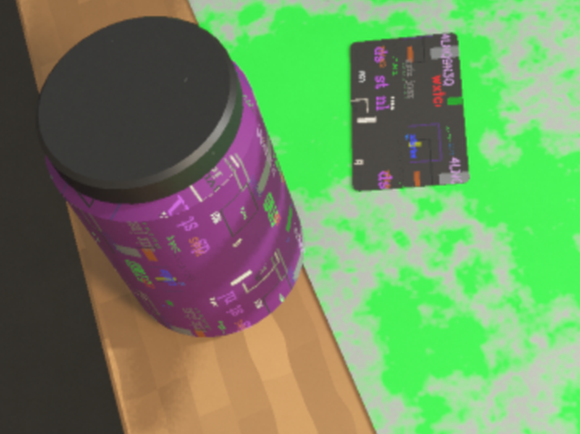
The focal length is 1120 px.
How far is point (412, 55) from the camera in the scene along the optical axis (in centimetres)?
54.7

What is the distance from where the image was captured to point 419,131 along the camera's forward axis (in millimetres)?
526

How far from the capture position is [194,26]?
1.337 feet

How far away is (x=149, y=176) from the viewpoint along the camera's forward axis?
0.380m

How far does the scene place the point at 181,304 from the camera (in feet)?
1.508

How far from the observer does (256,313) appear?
0.482m

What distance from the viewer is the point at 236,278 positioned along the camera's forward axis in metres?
0.450

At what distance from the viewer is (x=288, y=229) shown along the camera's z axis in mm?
468

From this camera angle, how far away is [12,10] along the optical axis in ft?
5.573
